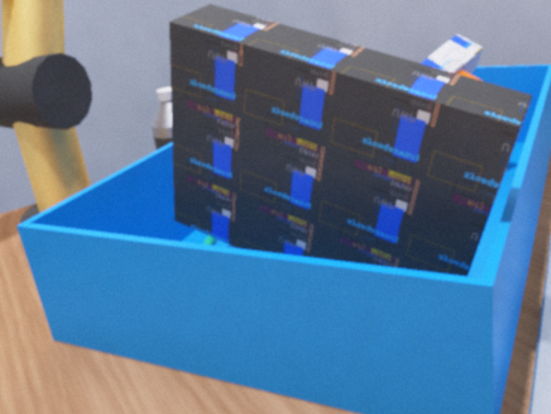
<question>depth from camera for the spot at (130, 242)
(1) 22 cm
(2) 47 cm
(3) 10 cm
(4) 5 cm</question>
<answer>2</answer>
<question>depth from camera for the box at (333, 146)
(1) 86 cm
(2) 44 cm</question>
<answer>2</answer>
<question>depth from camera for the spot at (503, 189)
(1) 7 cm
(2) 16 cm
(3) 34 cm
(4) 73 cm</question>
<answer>4</answer>
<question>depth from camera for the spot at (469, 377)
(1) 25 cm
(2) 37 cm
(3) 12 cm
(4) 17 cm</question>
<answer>2</answer>
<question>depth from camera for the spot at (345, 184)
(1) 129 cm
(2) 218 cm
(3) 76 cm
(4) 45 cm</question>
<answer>4</answer>
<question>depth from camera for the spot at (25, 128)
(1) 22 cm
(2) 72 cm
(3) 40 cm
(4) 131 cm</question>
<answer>2</answer>
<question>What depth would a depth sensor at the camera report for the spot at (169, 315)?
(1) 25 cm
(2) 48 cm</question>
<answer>2</answer>
